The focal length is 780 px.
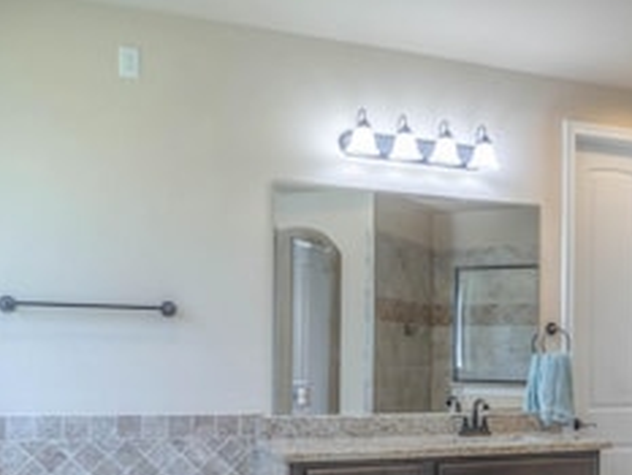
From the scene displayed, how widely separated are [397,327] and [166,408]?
1.03 meters

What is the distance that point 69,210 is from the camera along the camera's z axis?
3157 millimetres

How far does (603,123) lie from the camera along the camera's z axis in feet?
12.6

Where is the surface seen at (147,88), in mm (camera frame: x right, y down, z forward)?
(-625, -549, 3298)

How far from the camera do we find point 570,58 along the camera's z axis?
11.6 ft

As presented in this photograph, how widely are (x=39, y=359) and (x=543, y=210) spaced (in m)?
2.27

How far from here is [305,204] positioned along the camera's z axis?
11.2 feet

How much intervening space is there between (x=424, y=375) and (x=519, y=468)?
0.65 meters

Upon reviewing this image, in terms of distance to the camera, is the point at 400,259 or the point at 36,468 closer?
the point at 36,468

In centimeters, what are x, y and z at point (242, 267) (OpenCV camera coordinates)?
(-28, 14, 329)

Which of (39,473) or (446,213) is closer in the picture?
(39,473)

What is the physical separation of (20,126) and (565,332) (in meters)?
2.45

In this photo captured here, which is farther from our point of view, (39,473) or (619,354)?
(619,354)

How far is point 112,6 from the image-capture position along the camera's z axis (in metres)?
3.31

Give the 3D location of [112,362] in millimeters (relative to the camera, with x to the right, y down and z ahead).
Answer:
(-765, 500, 3115)

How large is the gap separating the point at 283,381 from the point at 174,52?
4.49ft

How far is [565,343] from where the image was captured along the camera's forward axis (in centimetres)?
358

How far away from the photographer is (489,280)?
3.56m

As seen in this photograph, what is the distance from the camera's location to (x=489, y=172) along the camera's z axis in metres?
3.65

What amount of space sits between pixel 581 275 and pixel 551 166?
21.6 inches

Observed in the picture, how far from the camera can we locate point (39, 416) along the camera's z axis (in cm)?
301
